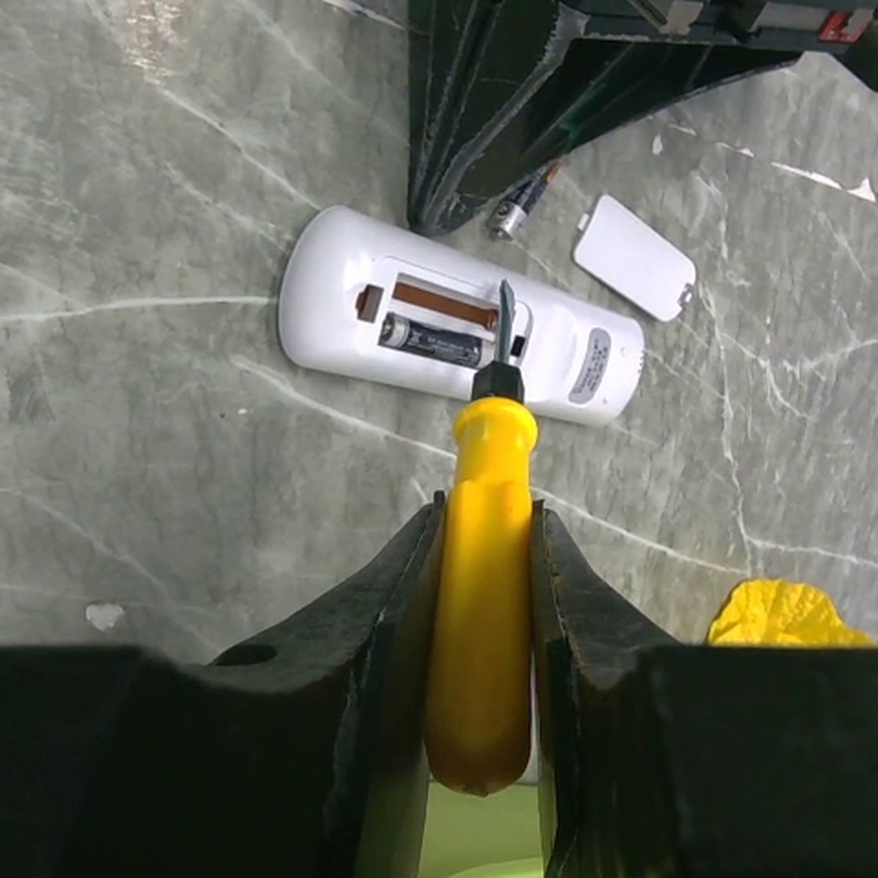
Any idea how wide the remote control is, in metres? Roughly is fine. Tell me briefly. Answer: Somewhere near 0.04 metres.
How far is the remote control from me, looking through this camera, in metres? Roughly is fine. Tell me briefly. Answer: The remote control sits about 0.19 metres away.
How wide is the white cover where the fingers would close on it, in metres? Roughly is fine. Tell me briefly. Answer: Close to 0.03 metres.
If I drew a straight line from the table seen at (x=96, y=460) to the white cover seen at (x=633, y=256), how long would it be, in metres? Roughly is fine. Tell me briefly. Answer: 0.19 metres or so.
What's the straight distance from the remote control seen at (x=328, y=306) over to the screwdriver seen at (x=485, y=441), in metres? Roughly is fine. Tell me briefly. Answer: 0.07 metres or so.
